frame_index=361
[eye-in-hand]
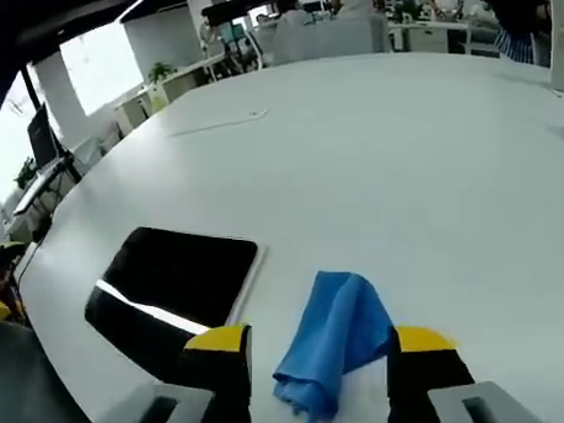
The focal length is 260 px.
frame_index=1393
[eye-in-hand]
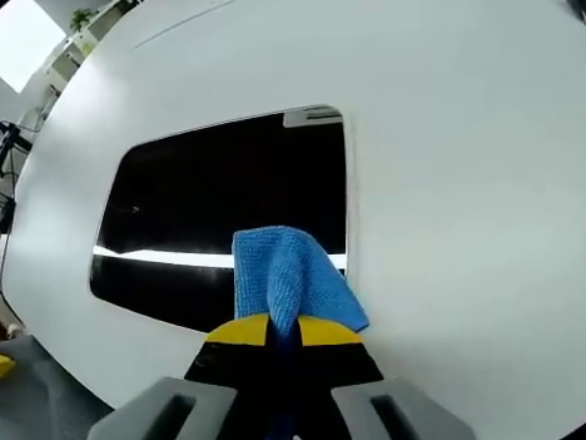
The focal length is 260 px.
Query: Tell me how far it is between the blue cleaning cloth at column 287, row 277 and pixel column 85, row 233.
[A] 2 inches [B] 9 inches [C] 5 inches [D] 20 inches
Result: [B] 9 inches
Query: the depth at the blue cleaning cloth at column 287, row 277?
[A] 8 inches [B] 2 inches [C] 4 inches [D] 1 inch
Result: [C] 4 inches
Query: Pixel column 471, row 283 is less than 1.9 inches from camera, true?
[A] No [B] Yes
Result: [A] No
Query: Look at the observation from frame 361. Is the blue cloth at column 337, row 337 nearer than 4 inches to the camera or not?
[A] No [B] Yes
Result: [A] No
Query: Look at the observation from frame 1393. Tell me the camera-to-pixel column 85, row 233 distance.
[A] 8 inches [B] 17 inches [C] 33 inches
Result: [A] 8 inches
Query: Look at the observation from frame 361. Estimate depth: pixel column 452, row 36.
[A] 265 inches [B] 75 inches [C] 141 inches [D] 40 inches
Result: [B] 75 inches
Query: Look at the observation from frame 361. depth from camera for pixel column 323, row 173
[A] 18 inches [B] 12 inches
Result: [B] 12 inches
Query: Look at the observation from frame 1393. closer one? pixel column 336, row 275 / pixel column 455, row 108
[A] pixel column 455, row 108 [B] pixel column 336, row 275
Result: [B] pixel column 336, row 275
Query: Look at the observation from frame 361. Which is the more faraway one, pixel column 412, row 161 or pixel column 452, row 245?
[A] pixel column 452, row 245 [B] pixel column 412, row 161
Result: [B] pixel column 412, row 161
